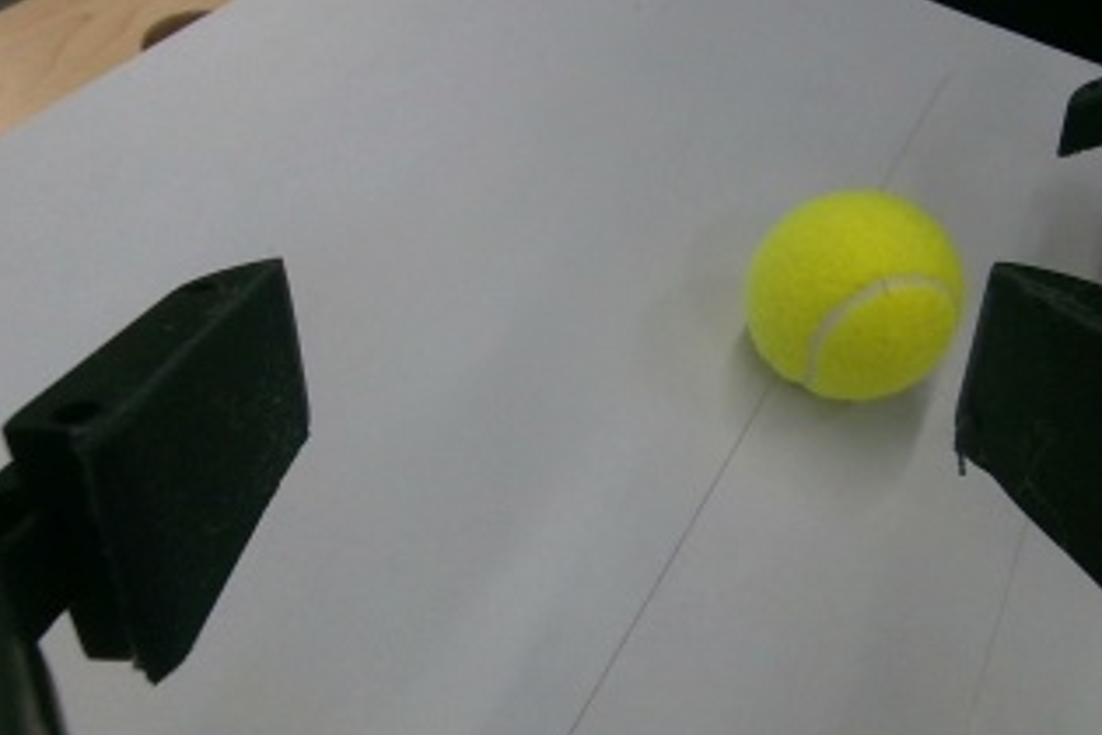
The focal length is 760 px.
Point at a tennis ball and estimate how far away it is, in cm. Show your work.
Position in the image: (855, 292)
Opposite edges: (746, 294), (963, 294)
Span in the image = 963 - 746 = 217 px
Actual span ≈ 6.3 cm
Distance = focal length · actual span / span in the image = 760 · 6.3 / 217 = 22.1 cm
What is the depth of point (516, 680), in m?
0.202
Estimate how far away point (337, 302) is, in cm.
26.5
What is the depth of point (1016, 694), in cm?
21.3
